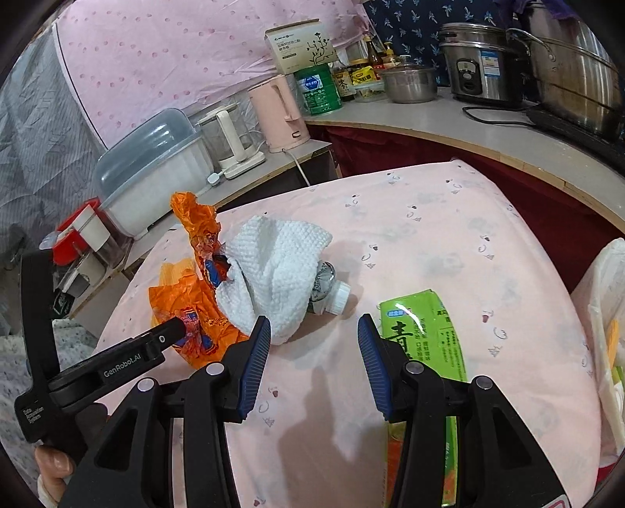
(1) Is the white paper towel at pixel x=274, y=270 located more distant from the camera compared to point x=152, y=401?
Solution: Yes
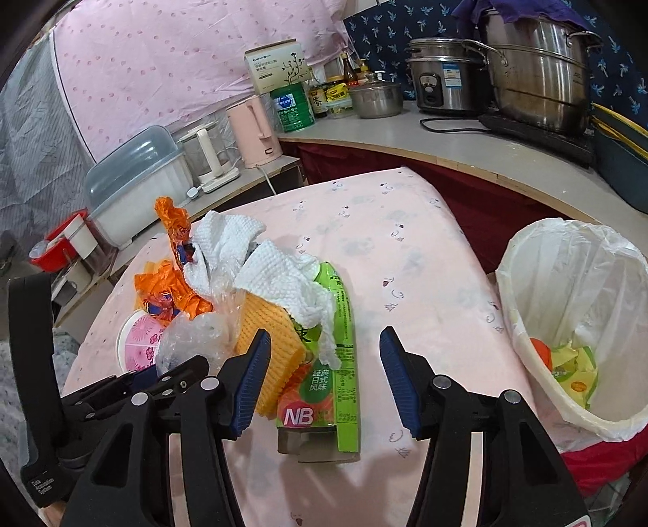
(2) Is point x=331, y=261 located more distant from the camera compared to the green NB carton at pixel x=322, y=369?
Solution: Yes
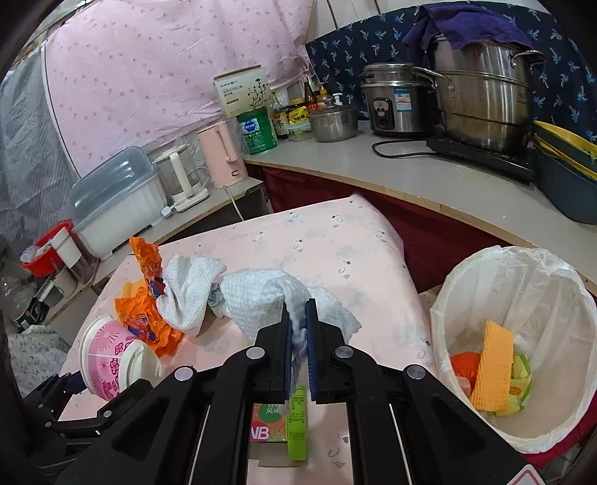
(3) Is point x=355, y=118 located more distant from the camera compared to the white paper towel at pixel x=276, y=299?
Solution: Yes
